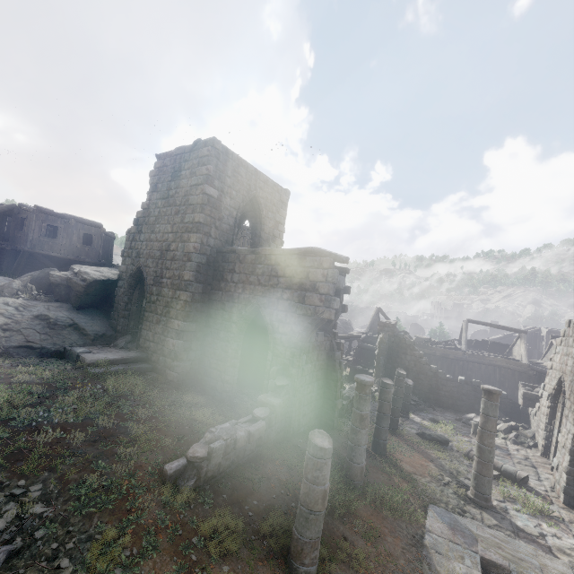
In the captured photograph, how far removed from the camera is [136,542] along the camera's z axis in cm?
510

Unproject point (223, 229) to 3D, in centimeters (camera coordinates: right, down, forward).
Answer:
(-289, -265, 1313)

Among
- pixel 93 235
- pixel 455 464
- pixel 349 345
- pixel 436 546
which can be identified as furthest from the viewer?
pixel 349 345

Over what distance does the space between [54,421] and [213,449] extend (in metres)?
4.11

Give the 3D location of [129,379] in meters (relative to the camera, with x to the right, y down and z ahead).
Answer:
(-5.44, 3.21, 9.91)

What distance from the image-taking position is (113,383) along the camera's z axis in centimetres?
1005

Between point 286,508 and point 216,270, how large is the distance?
8.98 meters

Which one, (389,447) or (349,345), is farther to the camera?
(349,345)

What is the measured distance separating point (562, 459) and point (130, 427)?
1560cm

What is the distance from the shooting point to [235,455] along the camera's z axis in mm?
7559

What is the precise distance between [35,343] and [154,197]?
8133 mm

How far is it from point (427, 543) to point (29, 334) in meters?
15.7

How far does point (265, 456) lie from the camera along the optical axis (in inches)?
329

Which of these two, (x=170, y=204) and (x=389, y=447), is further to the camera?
(x=170, y=204)

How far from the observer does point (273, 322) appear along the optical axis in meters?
10.7

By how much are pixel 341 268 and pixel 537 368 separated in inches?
884

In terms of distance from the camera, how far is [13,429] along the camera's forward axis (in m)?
6.62

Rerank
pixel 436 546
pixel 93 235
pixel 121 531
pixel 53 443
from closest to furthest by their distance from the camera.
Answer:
pixel 121 531 → pixel 53 443 → pixel 436 546 → pixel 93 235

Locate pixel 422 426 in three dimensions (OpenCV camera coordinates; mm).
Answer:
(7878, 8086, 16641)

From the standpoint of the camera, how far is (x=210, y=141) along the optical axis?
12.3 m

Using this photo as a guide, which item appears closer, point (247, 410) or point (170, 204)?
point (247, 410)

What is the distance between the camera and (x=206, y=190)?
1208 centimetres

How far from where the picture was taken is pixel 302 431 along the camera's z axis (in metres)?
11.0
